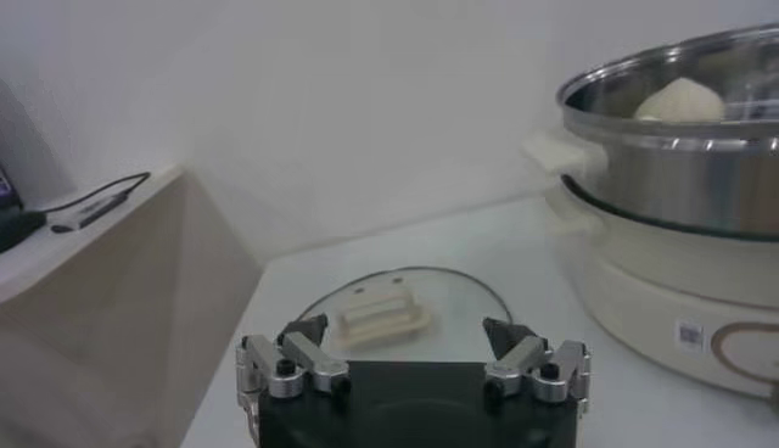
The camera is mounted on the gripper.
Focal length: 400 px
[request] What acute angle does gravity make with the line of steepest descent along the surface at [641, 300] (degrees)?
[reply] ~2°
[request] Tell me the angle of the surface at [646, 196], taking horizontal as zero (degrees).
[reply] ~88°
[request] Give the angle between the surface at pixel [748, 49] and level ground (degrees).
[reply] ~83°
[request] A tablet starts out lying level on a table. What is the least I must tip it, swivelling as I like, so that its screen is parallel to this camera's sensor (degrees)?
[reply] ~63°
